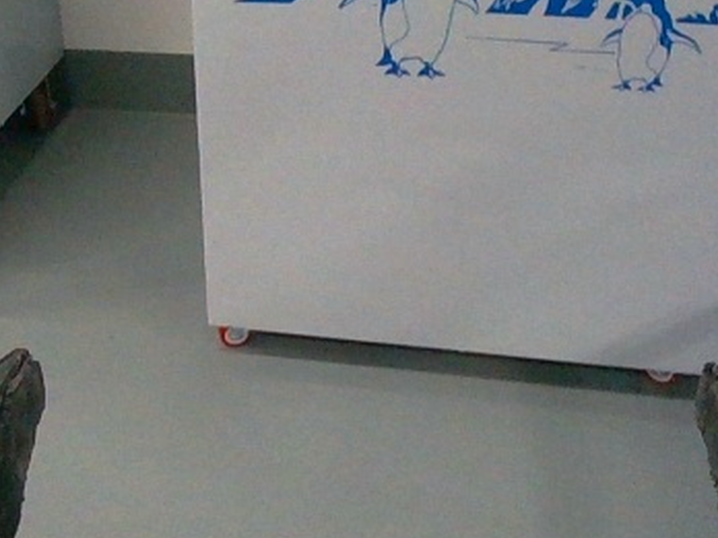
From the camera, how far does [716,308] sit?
2.397 ft

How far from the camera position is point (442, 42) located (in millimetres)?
607

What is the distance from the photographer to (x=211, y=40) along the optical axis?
62.2 centimetres

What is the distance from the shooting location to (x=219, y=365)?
848 millimetres

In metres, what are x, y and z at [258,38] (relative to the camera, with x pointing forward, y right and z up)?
(0.618, -0.077, 0.177)

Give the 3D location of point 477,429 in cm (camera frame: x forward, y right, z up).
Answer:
(81.6, 11.2, -15.4)

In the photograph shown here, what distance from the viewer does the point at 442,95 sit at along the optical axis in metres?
0.630

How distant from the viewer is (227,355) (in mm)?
863

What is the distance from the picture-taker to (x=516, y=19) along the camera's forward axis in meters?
0.594

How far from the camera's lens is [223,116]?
0.646 m

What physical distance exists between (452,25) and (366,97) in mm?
86
